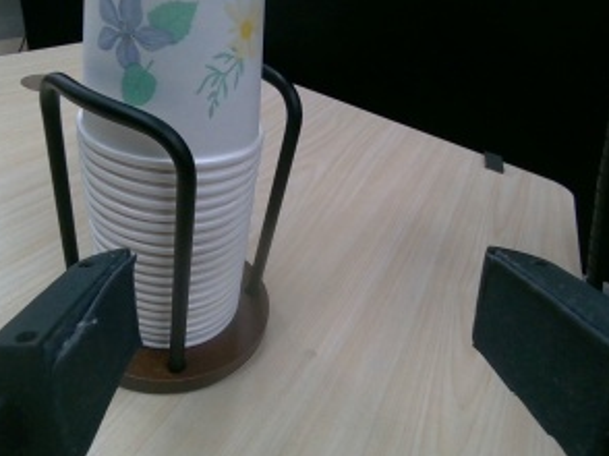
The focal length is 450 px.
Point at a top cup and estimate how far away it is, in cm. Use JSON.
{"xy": [172, 46], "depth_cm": 13.4}
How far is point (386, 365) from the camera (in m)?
0.247
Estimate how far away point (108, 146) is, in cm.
15.4
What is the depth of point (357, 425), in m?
0.214
